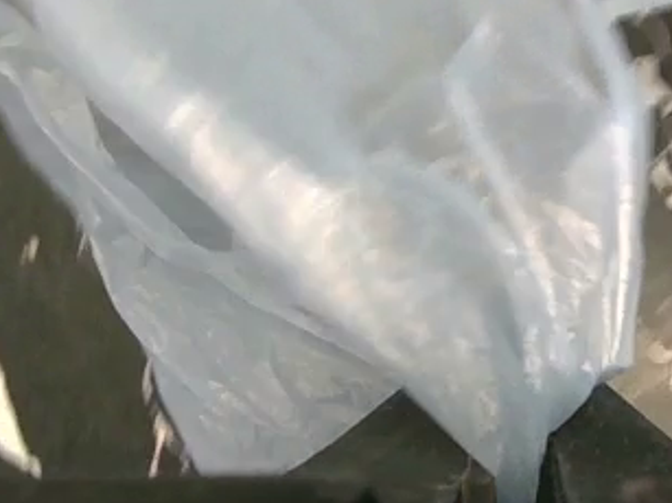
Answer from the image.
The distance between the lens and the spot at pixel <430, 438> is three inches.
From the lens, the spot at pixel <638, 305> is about eleven inches away.
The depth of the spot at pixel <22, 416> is eleven inches.
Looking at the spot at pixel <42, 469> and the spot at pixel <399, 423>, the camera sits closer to the spot at pixel <399, 423>.
